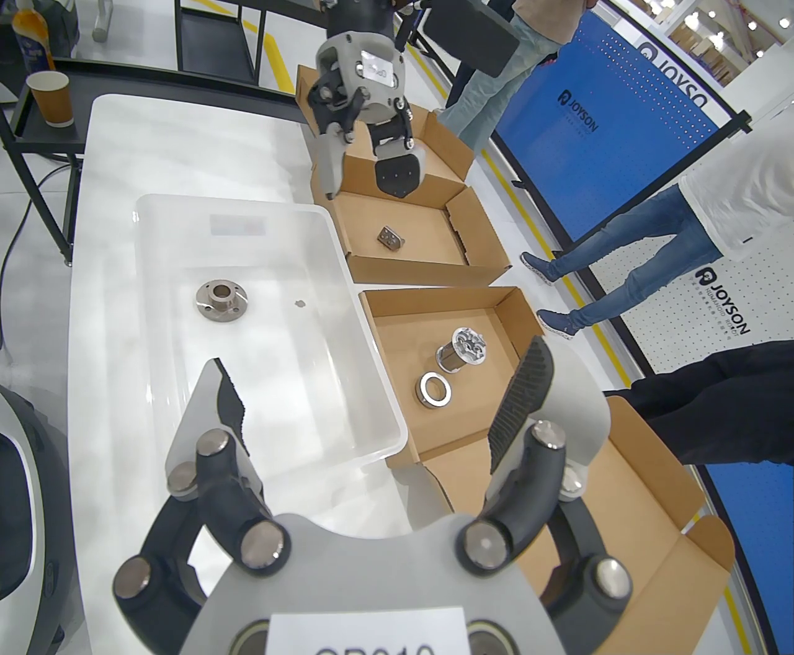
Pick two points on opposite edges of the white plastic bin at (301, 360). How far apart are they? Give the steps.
Physical span ≈ 30.4 cm
Edges: (254, 201), (285, 481)
Apparent span = √((285 - 254)² + (481 - 201)²) = 282 px
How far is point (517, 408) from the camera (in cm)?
9.2
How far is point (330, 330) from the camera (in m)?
0.377
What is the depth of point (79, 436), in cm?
24.4
